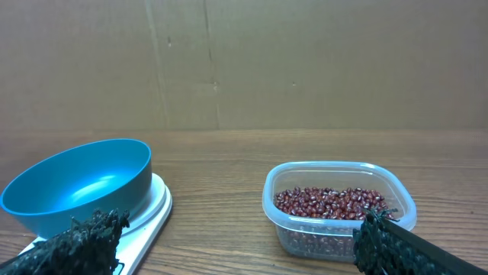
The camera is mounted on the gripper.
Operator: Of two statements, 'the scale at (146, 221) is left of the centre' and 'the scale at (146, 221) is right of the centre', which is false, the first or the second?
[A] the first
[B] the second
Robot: B
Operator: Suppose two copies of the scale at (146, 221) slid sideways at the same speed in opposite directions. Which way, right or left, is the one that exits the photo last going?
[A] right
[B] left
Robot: A
